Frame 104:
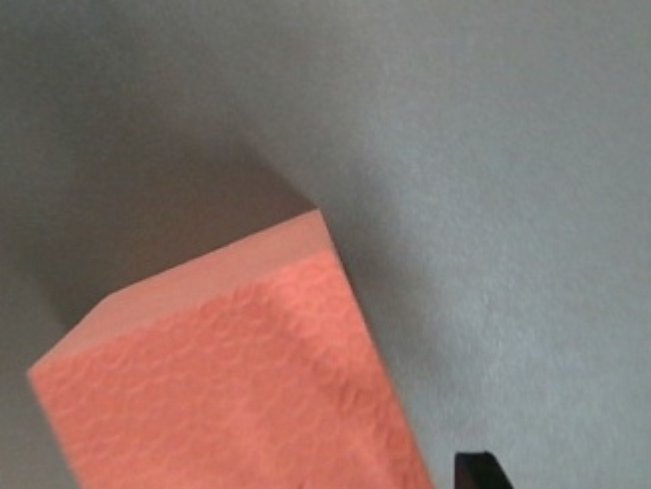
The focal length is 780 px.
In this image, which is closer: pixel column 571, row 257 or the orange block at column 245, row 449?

That's the orange block at column 245, row 449.

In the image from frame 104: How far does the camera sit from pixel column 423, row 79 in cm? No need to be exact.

About 19 cm from the camera.

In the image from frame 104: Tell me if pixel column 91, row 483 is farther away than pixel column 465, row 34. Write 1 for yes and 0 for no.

0

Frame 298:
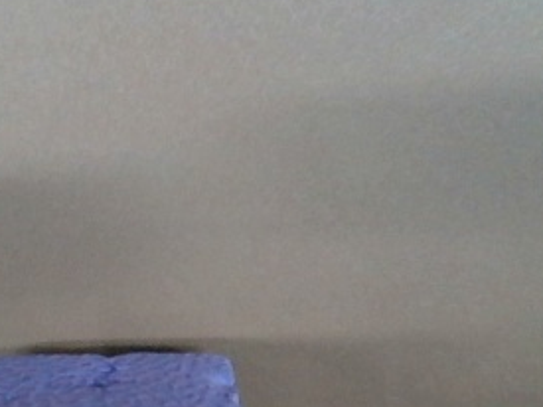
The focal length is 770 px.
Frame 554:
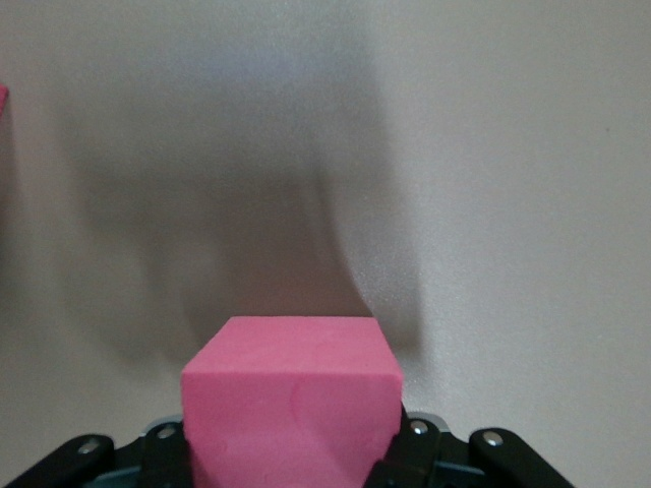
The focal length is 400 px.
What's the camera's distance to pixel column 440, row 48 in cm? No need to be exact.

About 15 cm from the camera.

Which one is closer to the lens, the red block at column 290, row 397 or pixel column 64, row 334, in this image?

The red block at column 290, row 397, it seems.

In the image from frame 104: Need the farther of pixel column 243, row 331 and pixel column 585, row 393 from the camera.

Pixel column 585, row 393 is further.

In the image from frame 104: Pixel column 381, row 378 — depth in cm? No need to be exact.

That's 13 cm.

